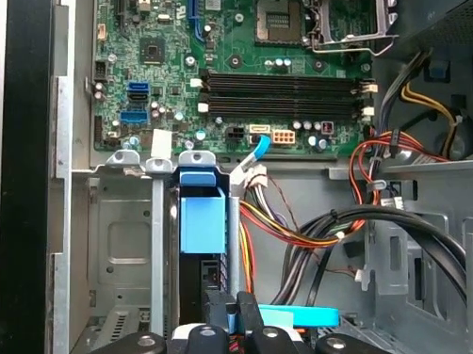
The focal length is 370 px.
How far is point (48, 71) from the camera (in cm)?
15.8
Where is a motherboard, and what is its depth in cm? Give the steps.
Pixel: (207, 57)
Edge pixels: (96, 45), (359, 45)
Span in the image = 359 - 96 = 263 px
Physical span: about 23.2 cm
Depth = focal length * physical span / span in the image = 370 * 23.2 / 263 = 32.6 cm
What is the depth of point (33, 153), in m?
0.155
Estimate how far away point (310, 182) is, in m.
0.346
